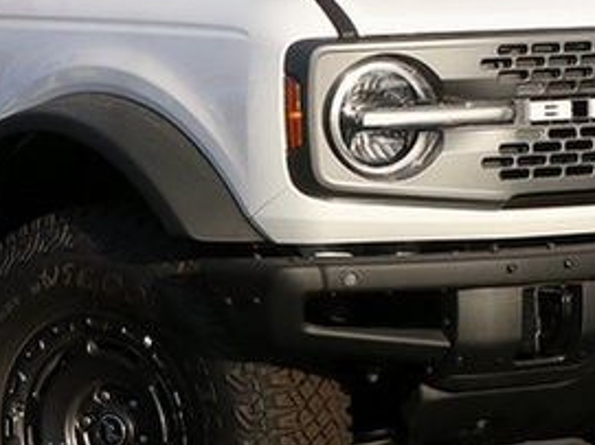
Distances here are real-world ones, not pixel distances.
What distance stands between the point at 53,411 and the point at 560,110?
1.28 m

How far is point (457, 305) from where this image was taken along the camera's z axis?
15.5 ft

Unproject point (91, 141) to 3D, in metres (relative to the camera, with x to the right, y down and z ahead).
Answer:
(-0.41, -0.16, 4.98)

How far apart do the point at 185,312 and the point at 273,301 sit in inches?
11.0

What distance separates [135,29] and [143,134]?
28 cm

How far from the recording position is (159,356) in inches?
198

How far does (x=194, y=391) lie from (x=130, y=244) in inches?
13.5

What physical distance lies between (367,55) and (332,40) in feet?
0.25

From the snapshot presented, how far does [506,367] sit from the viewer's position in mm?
4806

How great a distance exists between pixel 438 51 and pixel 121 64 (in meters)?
0.71

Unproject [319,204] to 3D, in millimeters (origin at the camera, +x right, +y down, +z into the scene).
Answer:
(42, -34, 4744)

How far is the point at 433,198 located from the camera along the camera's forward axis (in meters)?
4.79

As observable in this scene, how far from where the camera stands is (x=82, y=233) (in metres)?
5.16

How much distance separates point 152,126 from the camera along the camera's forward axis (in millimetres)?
4973

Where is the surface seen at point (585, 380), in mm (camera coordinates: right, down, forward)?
(573, 315, 4910)

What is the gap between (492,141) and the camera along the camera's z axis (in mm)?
4835

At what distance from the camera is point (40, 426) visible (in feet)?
17.4

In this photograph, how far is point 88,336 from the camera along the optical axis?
17.1ft
